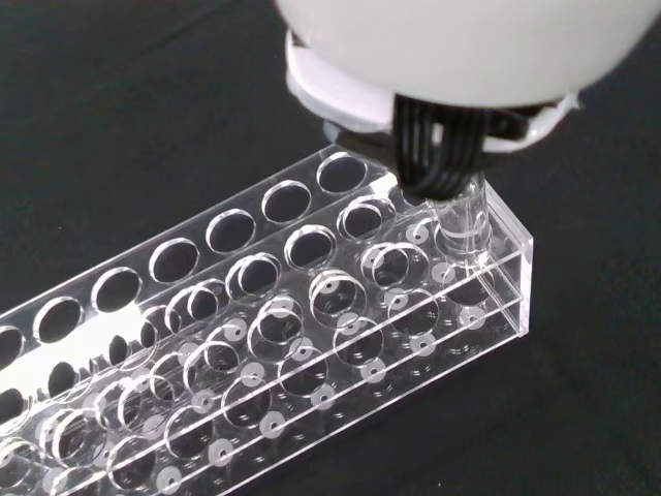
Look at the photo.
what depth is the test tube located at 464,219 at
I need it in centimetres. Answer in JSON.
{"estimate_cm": 21.6}

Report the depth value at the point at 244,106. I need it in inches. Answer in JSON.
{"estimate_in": 14.9}

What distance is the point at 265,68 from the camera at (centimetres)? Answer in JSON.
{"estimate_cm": 39.0}

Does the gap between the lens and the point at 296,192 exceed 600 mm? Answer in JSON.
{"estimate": false}

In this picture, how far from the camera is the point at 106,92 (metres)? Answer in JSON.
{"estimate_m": 0.415}

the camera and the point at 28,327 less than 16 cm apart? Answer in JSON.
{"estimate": false}

